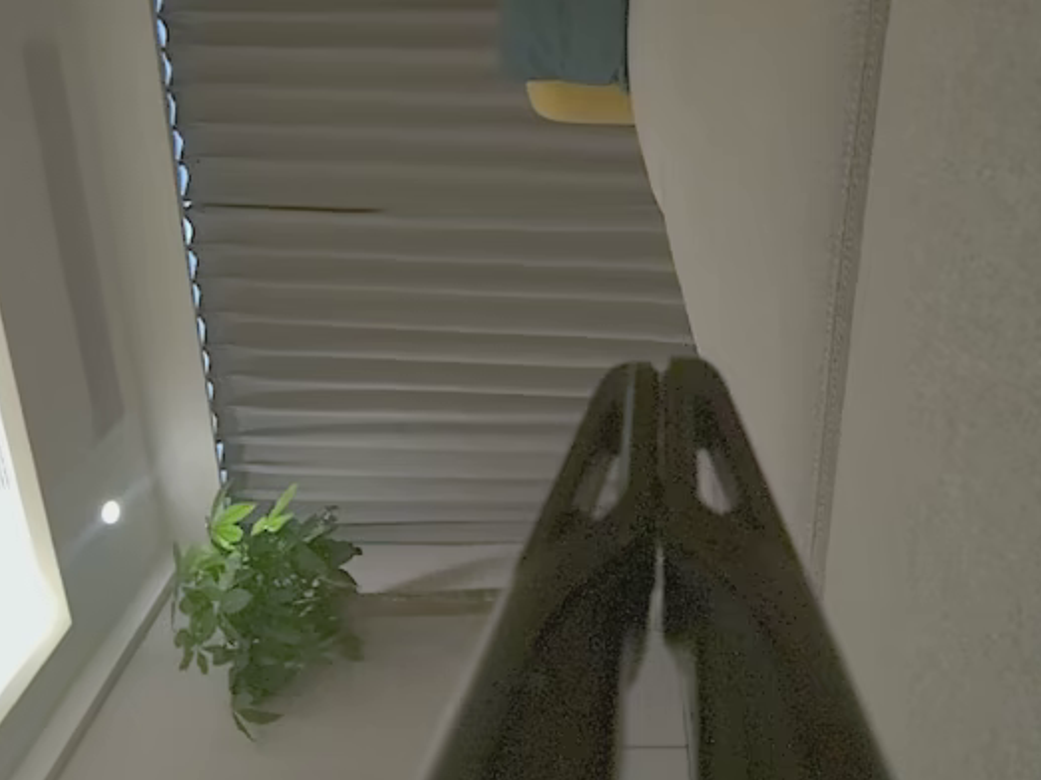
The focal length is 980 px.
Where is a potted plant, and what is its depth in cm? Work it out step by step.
Location: (265, 589)
Endpoints: (181, 655), (339, 537)
Size in the image = √((339 - 181)² + (655 - 537)²) = 197 px
True size ≈ 73.8 cm
Distance from the camera = focal length · true size / size in the image = 980 · 73.8 / 197 = 367.1 cm
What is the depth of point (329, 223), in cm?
395.4
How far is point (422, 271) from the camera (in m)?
4.033
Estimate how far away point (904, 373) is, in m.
0.337
